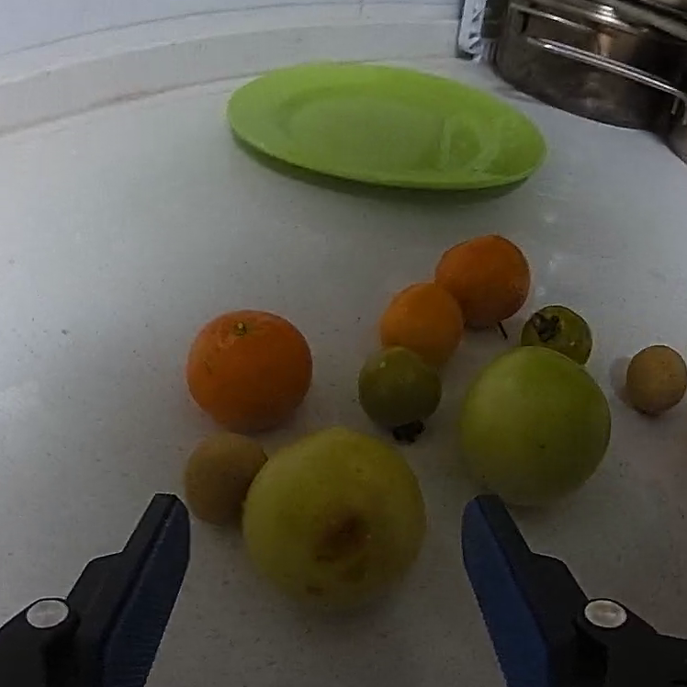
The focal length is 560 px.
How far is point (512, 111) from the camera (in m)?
0.39
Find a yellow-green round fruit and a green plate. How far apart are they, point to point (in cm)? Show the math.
Yellow-green round fruit: at (333, 522), depth ~ 12.4 cm
Green plate: at (400, 128), depth ~ 37.6 cm
Gap in the image plane ~ 20.8 cm
Depth gap = 37.6 - 12.4 = 25.2 cm
Straight-line distance = sqrt(gap in the image plane**2 + depth gap**2) = sqrt(20.8**2 + 25.2**2) = 32.7 cm
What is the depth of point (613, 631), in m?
0.07
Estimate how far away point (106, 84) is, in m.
0.39
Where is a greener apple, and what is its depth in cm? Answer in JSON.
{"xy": [538, 418], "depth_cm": 15.1}
